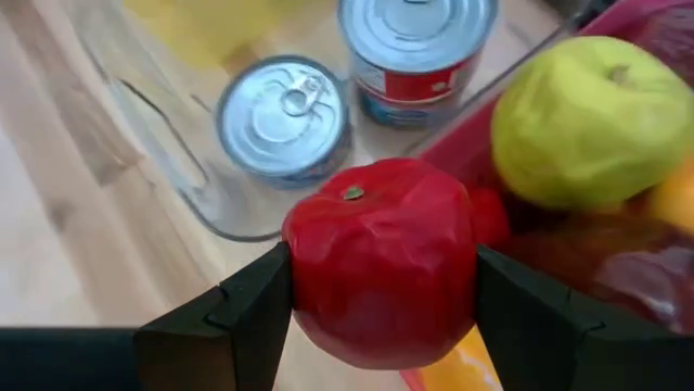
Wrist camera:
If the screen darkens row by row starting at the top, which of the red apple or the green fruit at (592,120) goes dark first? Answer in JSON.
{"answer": "the green fruit"}
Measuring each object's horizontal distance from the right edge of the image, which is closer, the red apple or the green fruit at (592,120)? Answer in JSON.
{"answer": "the green fruit"}
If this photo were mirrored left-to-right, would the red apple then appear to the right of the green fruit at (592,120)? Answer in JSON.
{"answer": "yes"}
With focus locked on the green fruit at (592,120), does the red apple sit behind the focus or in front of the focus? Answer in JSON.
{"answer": "in front of the focus"}
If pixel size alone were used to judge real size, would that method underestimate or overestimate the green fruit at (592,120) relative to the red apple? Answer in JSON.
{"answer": "underestimate"}
